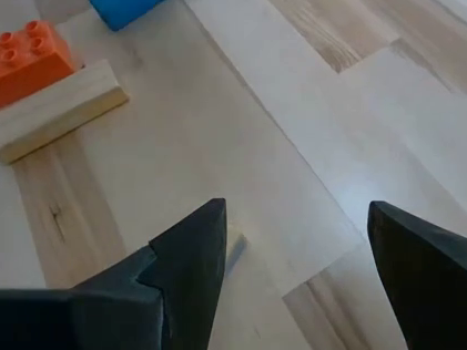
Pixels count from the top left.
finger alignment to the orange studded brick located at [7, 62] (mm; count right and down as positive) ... [-157, -33]
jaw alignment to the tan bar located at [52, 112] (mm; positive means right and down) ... [-125, -9]
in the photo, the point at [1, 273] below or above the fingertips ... below
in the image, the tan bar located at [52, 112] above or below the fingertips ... above
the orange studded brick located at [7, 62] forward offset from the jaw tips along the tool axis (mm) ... 109
